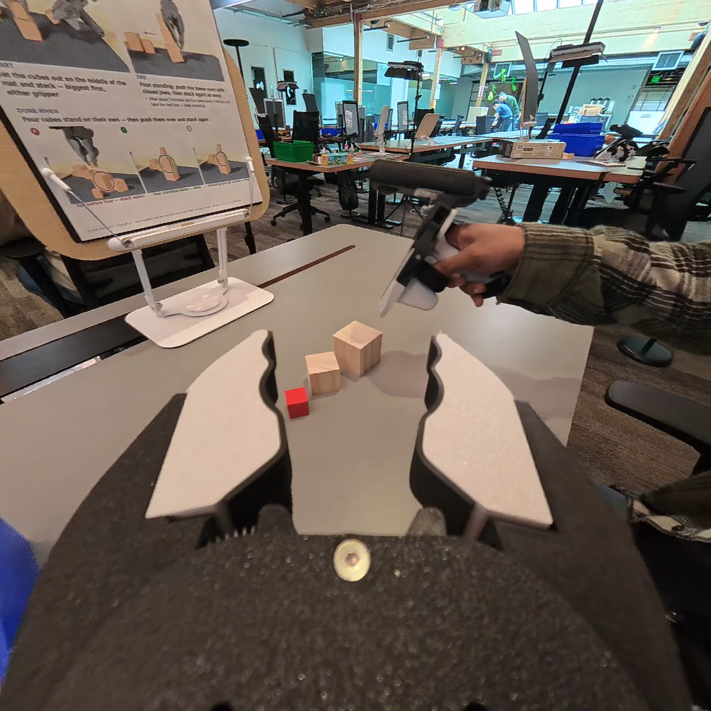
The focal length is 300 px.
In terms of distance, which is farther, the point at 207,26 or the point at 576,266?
the point at 207,26

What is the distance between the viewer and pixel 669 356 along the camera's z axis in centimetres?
156.8

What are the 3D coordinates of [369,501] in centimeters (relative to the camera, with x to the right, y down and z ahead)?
(1.3, 14.1, 28.7)

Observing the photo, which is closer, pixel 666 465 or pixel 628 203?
pixel 666 465

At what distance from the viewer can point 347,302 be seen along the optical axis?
0.591 m

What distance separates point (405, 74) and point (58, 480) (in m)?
3.479

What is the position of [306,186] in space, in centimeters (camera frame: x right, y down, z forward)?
(-42.6, -146.5, 259.0)

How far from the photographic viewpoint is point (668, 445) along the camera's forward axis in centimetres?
120.2

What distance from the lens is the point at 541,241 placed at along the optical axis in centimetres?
29.9

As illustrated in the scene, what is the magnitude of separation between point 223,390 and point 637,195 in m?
2.799

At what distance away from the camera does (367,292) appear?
62.5 centimetres

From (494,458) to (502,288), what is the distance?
32.9cm

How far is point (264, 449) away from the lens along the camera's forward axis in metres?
0.072

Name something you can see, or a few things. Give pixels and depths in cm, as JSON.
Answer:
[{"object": "black chair", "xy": [661, 407], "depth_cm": 44.8}, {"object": "biggest plain wooden cube", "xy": [357, 348], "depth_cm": 39.6}, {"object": "red cube", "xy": [297, 402], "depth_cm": 35.3}, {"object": "white stand", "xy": [200, 308], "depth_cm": 54.5}, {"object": "grey table", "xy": [346, 480], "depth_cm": 30.4}, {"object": "smaller plain cube", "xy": [323, 372], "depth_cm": 37.5}]

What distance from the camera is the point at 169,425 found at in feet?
0.255

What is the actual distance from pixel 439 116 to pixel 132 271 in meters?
3.520

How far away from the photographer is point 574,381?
421 millimetres

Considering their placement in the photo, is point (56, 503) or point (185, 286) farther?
point (185, 286)
